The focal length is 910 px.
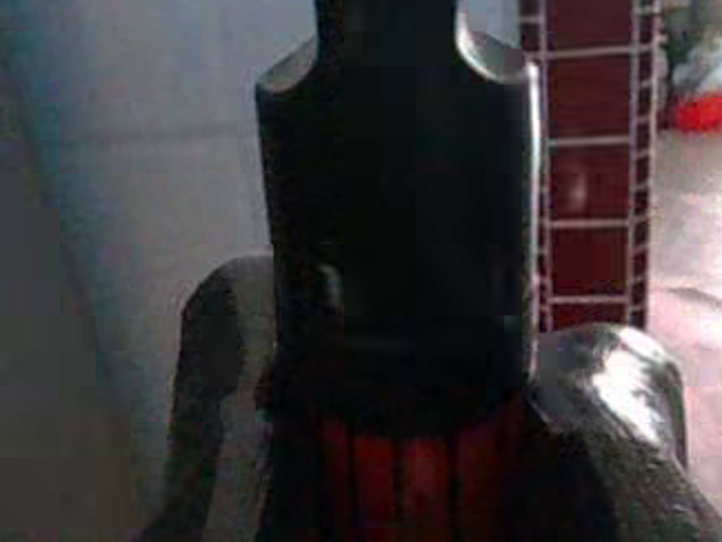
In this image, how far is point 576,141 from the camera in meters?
0.513

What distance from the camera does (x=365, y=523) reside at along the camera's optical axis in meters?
0.081

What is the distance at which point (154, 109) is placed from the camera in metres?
0.598

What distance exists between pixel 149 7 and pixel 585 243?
300 millimetres

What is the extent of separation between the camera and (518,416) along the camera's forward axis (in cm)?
8.2

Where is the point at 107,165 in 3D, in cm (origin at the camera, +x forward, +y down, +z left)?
(62.5, -7.1, 17.3)

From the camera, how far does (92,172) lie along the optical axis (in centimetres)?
63.1

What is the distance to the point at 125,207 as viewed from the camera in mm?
636

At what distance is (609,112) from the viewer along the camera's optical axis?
500mm

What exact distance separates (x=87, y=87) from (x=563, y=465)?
0.580m

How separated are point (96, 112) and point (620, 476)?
23.05 inches

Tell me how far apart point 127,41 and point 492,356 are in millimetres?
551

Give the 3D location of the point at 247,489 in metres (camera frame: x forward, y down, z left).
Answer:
(0.066, 0.016, 0.008)

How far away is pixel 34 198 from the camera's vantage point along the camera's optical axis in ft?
1.803

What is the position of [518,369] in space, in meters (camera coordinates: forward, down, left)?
(0.079, 0.009, -0.014)

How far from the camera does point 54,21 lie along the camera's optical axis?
589mm
